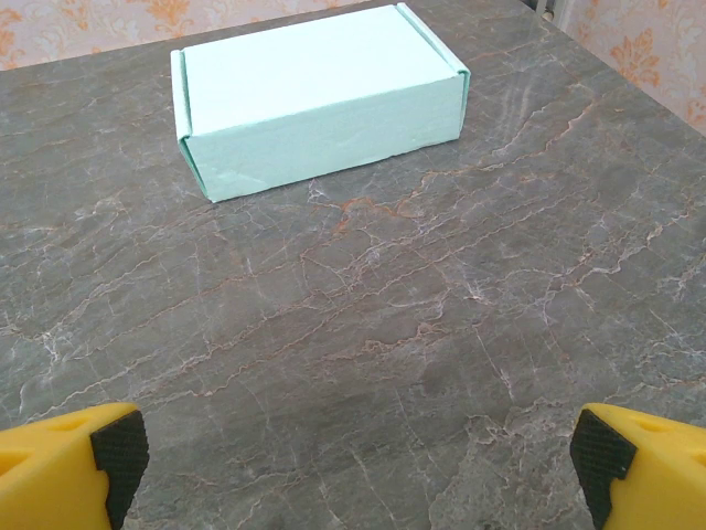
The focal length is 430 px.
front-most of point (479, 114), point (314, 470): point (314, 470)
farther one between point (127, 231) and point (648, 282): point (127, 231)
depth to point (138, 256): 22cm
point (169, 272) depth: 21cm
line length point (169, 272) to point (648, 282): 22cm
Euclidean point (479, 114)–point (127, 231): 22cm
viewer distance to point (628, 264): 19cm
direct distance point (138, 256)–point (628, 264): 24cm
